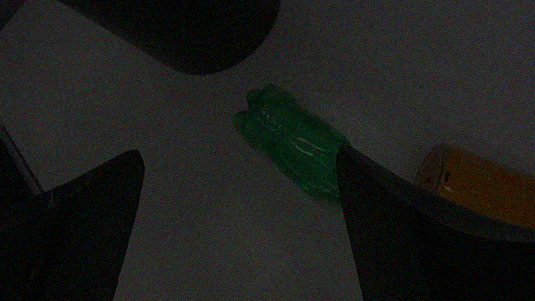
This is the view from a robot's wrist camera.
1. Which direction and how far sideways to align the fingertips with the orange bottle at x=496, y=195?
Maybe 16.6 cm to the right.
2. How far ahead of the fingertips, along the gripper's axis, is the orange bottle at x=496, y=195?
Roughly 3.2 cm ahead of the tips.
